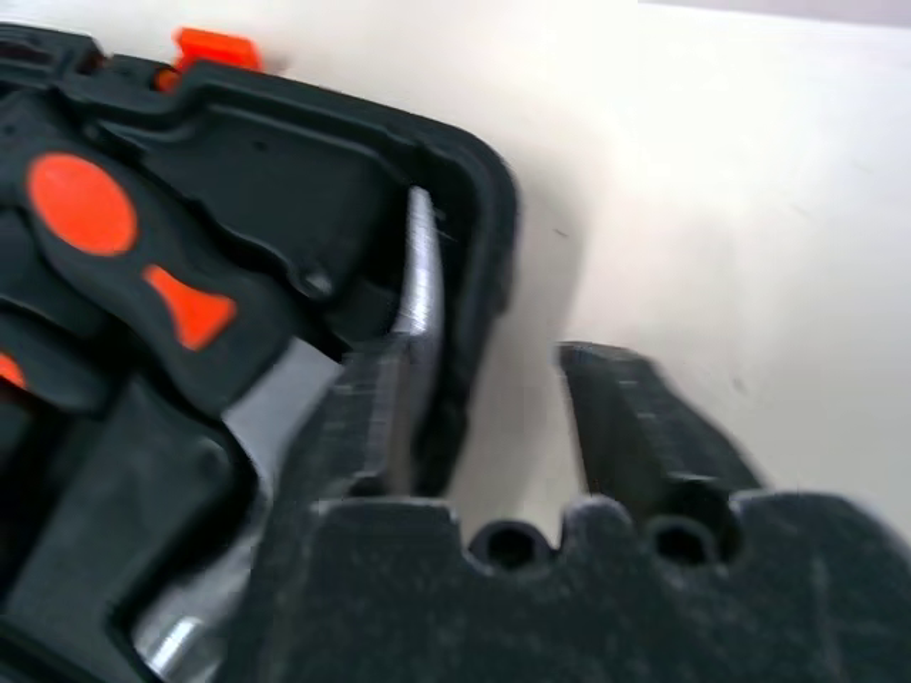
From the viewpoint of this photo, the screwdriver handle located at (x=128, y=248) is 13.0cm away.
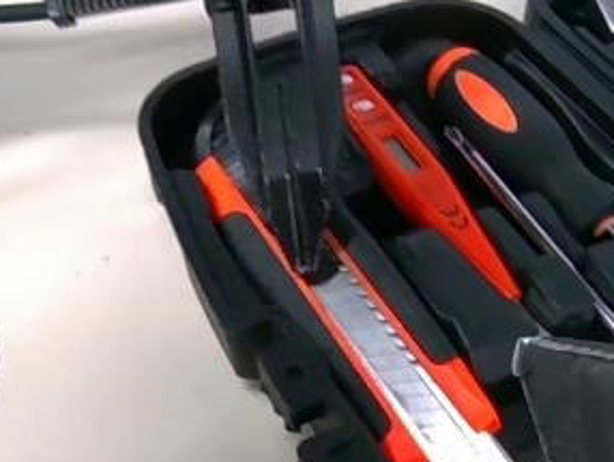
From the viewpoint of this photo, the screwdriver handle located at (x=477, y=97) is 27.0cm away.
